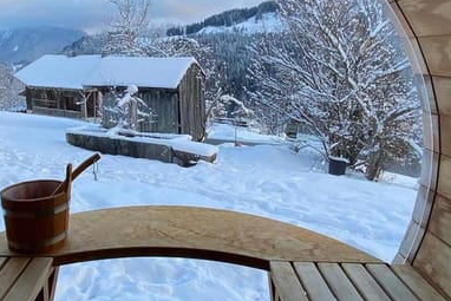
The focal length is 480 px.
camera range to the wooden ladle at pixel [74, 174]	1.7 m.
